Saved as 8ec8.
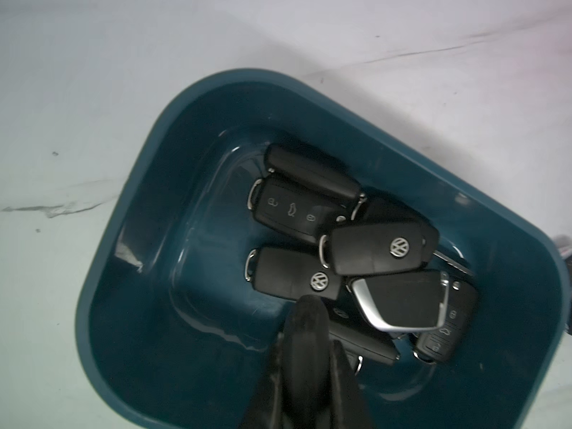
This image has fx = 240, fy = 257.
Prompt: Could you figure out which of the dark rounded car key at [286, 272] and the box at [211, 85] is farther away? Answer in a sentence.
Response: Between the dark rounded car key at [286, 272] and the box at [211, 85], the more distant from the lens is the dark rounded car key.

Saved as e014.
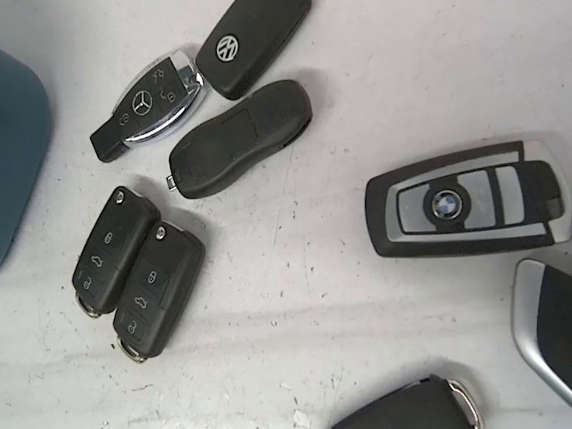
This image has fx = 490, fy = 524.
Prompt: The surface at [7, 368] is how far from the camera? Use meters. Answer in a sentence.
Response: Seen from the camera, the surface at [7, 368] lies at a depth of 0.292 m.

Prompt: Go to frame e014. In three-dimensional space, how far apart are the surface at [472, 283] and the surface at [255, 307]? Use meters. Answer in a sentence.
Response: The distance separating the surface at [472, 283] and the surface at [255, 307] is roughly 0.100 m.

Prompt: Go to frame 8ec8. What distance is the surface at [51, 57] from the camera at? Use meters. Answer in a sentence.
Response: The surface at [51, 57] is at a depth of 0.156 m.

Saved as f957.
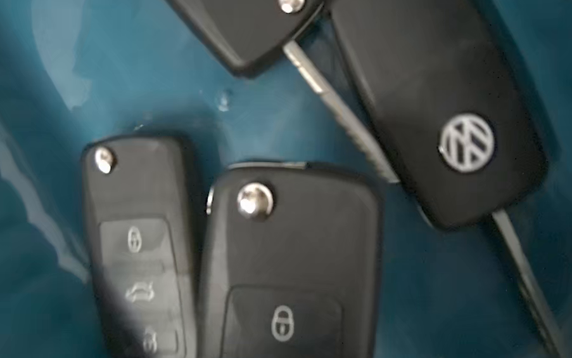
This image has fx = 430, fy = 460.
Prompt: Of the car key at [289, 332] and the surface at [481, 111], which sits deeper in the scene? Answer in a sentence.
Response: Between the car key at [289, 332] and the surface at [481, 111], the object deeper in the scene is the surface at [481, 111].

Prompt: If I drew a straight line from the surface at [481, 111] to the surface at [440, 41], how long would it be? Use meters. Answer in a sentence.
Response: distance from the surface at [481, 111] to the surface at [440, 41] is roughly 0.018 m

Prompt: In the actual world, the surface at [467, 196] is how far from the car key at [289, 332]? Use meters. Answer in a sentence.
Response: Measured in 3D, the distance from the surface at [467, 196] to the car key at [289, 332] is 0.054 m.

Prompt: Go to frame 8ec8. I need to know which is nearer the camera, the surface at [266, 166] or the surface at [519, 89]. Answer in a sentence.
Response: Between the surface at [266, 166] and the surface at [519, 89], the one more in the foreground is the surface at [266, 166].

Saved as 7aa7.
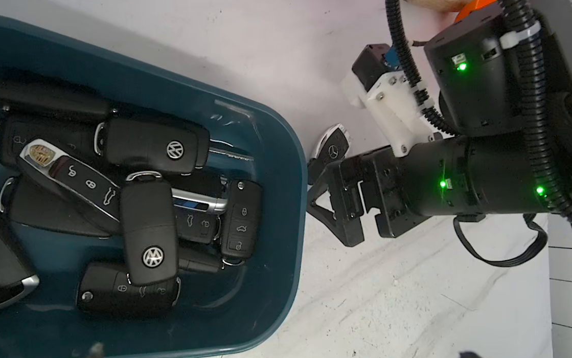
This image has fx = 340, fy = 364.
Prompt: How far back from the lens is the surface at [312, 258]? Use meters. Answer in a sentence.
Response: From where the picture was taken, the surface at [312, 258] is about 0.358 m away.

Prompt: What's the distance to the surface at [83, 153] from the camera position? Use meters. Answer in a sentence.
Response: Relative to the camera, the surface at [83, 153] sits at a depth of 0.224 m.

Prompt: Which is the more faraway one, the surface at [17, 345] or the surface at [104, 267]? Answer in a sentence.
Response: Comparing the surface at [104, 267] and the surface at [17, 345], the more distant object is the surface at [104, 267].

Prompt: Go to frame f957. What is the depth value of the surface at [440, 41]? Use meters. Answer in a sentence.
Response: The surface at [440, 41] is at a depth of 0.100 m.

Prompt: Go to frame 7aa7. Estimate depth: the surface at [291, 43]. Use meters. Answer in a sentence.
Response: The distance from the camera to the surface at [291, 43] comes out to 0.358 m.

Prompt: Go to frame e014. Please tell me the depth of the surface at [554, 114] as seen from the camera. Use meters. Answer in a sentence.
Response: Measured from the camera, the surface at [554, 114] is 0.208 m away.

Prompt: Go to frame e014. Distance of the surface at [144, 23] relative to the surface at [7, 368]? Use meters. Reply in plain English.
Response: Straight-line distance, the surface at [7, 368] to the surface at [144, 23]: 0.215 m.

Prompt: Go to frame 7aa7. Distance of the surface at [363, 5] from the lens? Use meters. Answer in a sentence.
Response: Looking through the camera, the surface at [363, 5] is about 0.427 m away.

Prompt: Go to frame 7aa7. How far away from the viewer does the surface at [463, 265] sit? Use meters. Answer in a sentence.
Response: The surface at [463, 265] lies at roughly 0.526 m from the camera.

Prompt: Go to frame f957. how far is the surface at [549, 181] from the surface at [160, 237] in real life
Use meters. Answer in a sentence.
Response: From the surface at [160, 237] to the surface at [549, 181] it is 0.104 m.

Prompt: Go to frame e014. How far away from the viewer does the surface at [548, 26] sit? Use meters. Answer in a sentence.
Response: The camera sees the surface at [548, 26] at a depth of 0.214 m.

